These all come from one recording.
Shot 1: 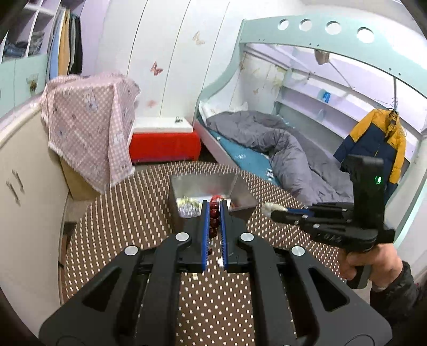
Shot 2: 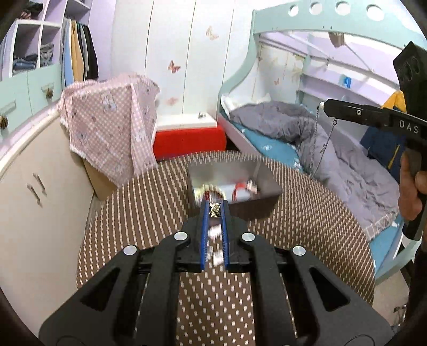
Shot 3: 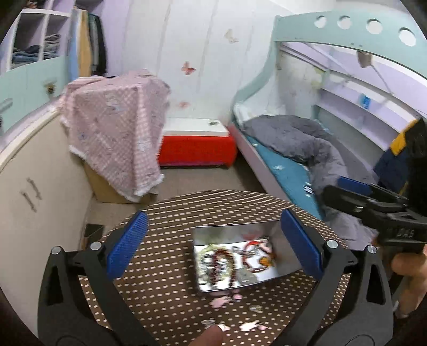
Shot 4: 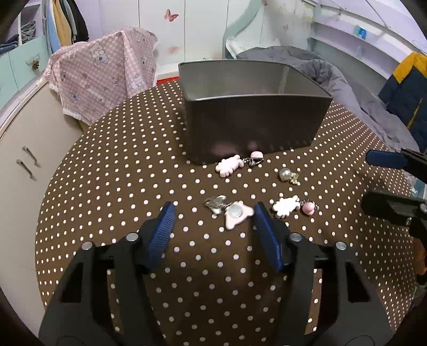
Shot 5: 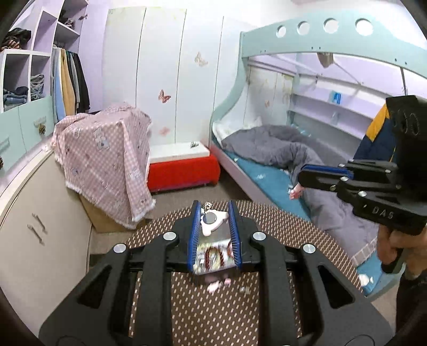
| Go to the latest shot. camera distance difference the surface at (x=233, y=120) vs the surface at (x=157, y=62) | 56 centimetres |
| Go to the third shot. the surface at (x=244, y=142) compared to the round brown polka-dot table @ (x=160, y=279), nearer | The round brown polka-dot table @ (x=160, y=279) |
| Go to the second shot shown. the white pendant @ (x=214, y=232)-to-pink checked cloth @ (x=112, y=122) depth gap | 53 centimetres |
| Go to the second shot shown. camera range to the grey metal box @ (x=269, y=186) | 28 centimetres |
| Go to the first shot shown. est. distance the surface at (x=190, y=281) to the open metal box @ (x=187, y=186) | 18 centimetres |
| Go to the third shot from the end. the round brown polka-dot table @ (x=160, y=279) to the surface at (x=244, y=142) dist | 128 centimetres |
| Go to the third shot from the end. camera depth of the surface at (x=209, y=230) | 22 centimetres |
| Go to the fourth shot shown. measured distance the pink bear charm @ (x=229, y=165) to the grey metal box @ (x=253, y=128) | 4 centimetres |
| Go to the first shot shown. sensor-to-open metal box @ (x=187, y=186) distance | 32 centimetres |
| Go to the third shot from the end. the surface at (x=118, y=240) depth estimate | 7 centimetres |
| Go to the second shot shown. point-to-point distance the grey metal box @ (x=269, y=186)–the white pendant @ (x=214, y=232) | 13 centimetres |
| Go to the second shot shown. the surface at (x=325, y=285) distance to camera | 4 centimetres |
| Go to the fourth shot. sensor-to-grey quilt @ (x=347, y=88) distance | 60 centimetres |
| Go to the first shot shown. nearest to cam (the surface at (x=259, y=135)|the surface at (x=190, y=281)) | The surface at (x=190, y=281) |
